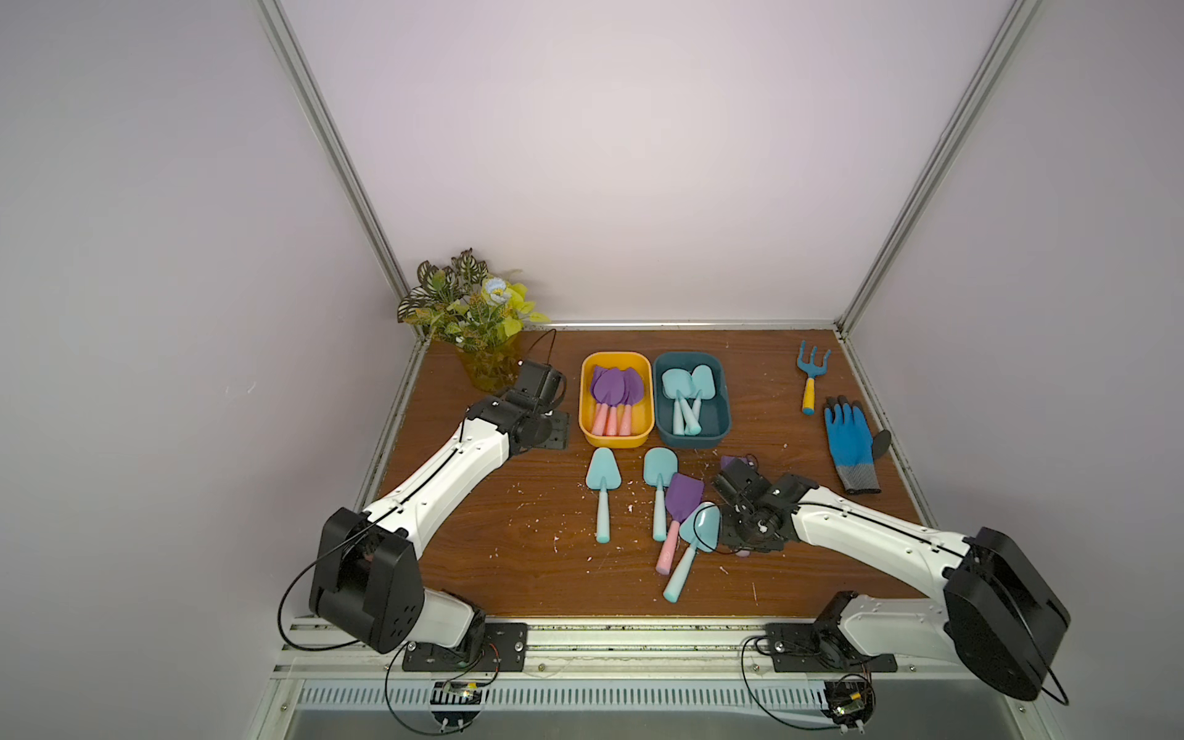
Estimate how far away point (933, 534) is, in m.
0.47
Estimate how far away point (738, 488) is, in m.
0.67
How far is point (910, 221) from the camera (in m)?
0.98
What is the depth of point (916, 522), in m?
0.89
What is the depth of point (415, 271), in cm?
98.5
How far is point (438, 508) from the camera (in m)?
0.48
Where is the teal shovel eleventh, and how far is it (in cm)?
(702, 376), 108.9 cm
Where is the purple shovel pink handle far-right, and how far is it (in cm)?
(631, 383), 109.0 cm
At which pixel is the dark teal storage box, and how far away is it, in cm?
(716, 419), 102.7 cm
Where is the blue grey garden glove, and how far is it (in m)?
(856, 448), 0.979 m
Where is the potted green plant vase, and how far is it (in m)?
(485, 317), 0.990 m
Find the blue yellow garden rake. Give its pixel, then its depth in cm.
(811, 369), 112.7 cm
